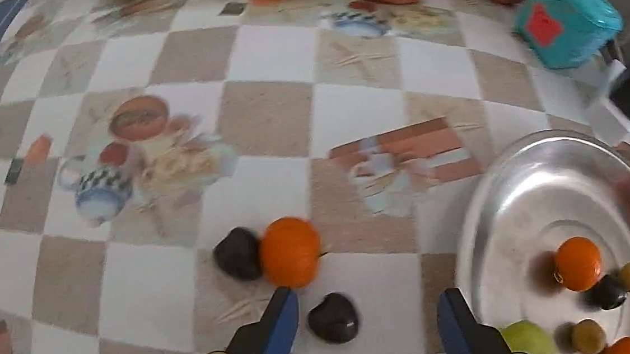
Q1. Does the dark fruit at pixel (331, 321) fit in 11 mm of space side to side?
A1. nope

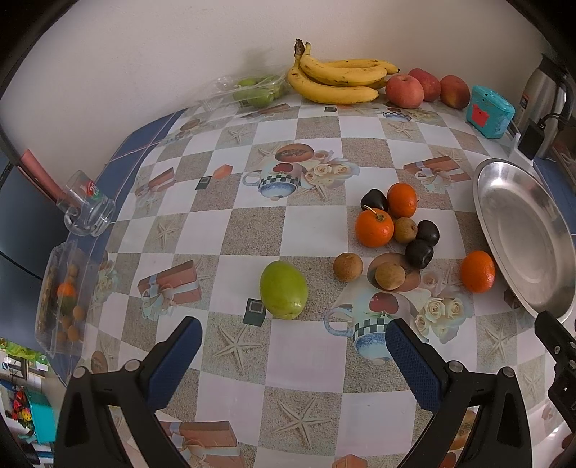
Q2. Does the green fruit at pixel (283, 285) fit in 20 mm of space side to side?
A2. nope

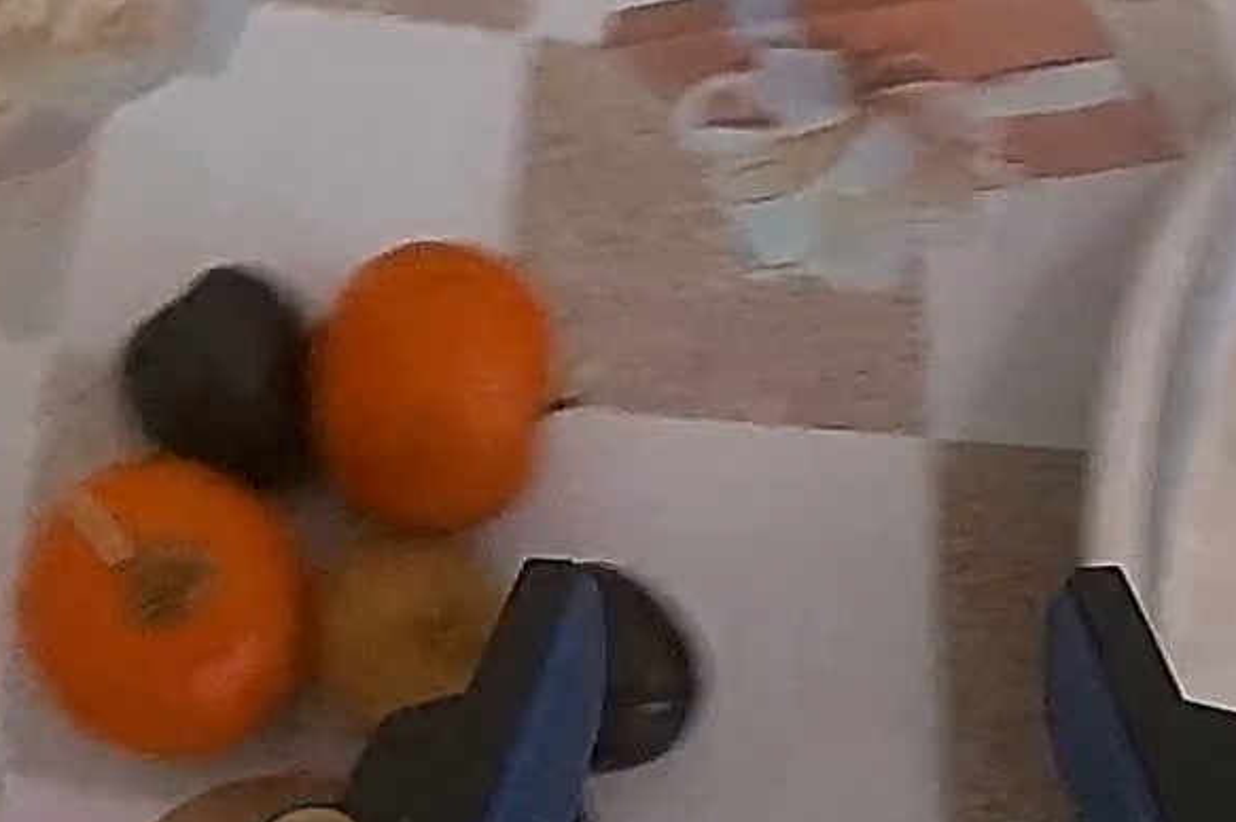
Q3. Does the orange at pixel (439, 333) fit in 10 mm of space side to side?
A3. nope

